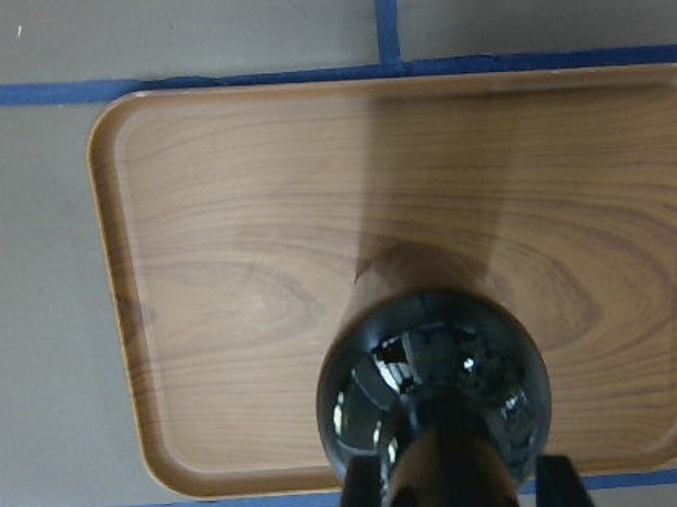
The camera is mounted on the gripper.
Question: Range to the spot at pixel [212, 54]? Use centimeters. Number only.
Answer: 34.1

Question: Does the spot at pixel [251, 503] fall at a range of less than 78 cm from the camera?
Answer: Yes

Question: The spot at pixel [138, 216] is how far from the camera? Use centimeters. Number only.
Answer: 36.6

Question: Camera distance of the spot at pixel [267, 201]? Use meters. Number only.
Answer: 0.361

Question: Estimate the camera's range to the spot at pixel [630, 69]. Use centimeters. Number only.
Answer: 33.0

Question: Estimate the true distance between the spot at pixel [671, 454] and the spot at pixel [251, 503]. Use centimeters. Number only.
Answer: 24.1

